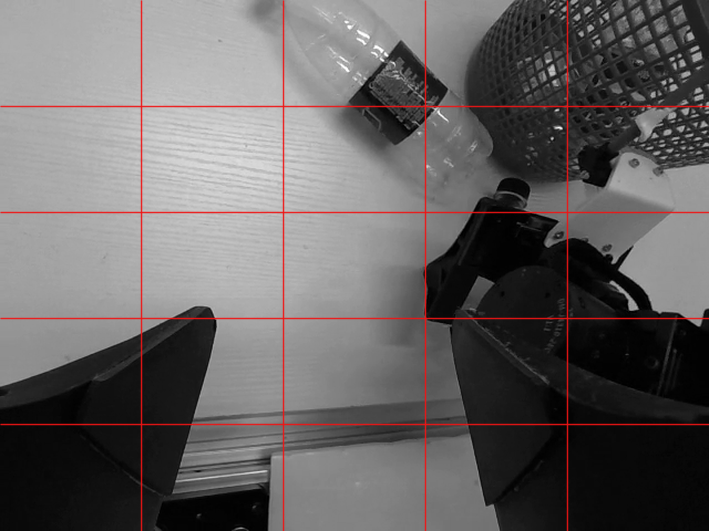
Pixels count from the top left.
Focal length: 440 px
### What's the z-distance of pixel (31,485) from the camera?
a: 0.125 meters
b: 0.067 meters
b

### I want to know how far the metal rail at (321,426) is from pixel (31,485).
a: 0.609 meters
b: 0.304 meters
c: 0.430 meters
b

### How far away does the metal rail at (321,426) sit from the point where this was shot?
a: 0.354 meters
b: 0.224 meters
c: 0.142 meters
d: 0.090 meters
a

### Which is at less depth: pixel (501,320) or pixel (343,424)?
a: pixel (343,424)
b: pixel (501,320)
b

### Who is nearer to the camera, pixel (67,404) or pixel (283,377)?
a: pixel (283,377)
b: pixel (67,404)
b

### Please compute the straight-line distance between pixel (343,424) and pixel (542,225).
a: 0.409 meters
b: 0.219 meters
b

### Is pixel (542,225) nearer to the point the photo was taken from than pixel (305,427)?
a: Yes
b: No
a

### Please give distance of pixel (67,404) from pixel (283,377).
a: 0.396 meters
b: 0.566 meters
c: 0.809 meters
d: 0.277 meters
d

